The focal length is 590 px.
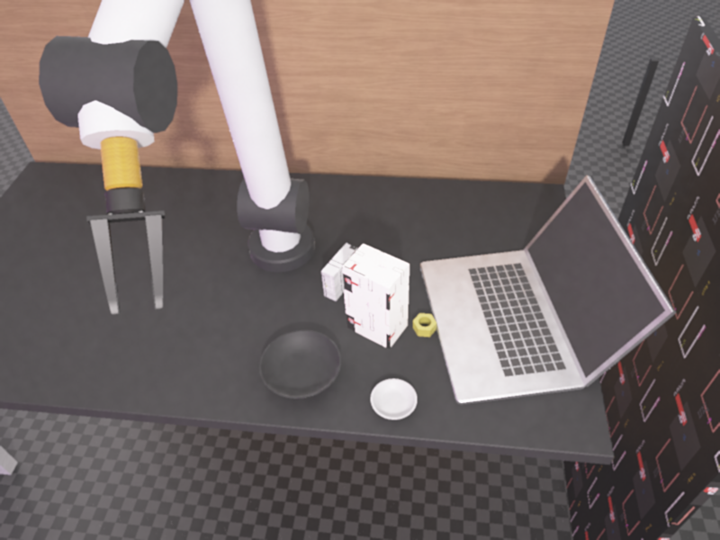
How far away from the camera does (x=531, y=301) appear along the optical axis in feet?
3.768

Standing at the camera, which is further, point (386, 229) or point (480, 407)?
point (386, 229)

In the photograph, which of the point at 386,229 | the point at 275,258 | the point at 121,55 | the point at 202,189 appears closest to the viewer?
the point at 121,55

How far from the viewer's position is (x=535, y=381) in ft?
3.367

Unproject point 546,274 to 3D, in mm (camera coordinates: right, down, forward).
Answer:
(369, 10, 1163)

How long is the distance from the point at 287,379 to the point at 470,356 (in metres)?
0.332

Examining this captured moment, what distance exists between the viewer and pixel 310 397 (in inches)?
40.77

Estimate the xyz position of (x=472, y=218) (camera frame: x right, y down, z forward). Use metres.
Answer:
(0.255, -0.118, 1.338)

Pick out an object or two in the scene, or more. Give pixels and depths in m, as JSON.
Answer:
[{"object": "bowl", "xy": [300, 364], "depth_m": 1.079}, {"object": "box", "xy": [376, 295], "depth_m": 1.009}, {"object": "laptop", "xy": [544, 306], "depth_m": 1.139}]

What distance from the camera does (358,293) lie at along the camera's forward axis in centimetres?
103.8

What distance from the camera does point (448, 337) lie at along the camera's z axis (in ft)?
3.599

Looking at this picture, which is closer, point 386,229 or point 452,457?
point 386,229

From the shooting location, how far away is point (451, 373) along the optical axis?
1.043 metres

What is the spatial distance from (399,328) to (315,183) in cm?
50.8

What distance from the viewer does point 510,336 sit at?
1.094 meters

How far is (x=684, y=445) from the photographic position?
1040 millimetres

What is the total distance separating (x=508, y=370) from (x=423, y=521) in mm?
923

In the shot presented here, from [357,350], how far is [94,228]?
0.549m
